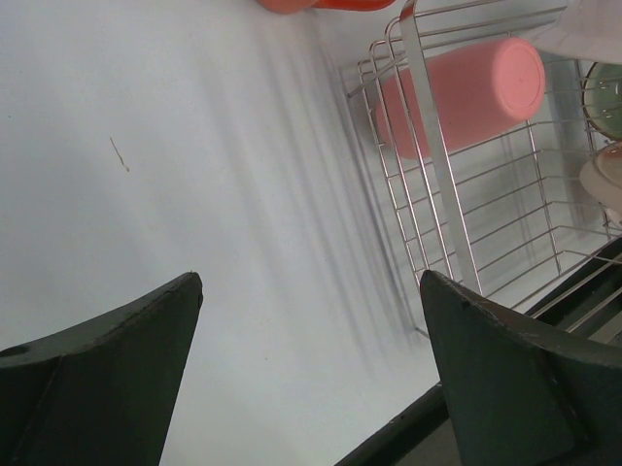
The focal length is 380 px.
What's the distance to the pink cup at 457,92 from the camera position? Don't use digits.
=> twenty-five centimetres
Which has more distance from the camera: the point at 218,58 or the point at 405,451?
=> the point at 405,451
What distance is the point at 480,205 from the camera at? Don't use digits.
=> forty centimetres
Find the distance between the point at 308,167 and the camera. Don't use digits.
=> thirty-two centimetres
